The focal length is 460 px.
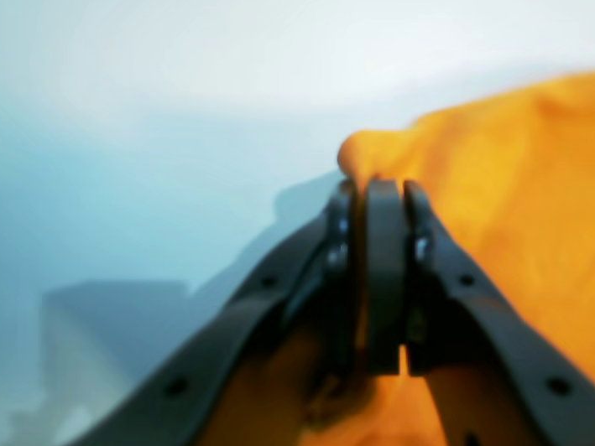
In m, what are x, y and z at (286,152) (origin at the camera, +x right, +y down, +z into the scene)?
(-0.003, -0.025, 0.166)

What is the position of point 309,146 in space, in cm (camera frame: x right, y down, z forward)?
(0.5, -2.7, 16.5)

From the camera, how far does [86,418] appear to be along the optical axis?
0.180 m

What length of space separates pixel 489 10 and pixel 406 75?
3.8 cm

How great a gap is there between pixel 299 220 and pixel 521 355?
113 millimetres

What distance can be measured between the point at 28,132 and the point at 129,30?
49 millimetres

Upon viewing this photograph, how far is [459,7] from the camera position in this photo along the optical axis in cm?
15.8

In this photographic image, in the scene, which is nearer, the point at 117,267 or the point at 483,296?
the point at 483,296

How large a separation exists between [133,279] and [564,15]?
18.3 centimetres

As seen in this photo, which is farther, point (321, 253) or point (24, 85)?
point (24, 85)

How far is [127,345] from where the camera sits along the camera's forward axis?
17.6 centimetres

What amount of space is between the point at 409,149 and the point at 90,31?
0.377 feet

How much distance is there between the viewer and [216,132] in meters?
0.168

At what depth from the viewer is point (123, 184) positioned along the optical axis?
0.172 meters

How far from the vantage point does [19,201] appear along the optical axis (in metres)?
0.175

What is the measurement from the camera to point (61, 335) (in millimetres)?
178

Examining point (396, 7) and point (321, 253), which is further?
point (396, 7)

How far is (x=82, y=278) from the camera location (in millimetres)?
175

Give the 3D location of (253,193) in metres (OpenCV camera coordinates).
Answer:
(-0.015, -0.011, 0.168)

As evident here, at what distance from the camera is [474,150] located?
14.9 centimetres

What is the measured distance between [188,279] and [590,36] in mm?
172
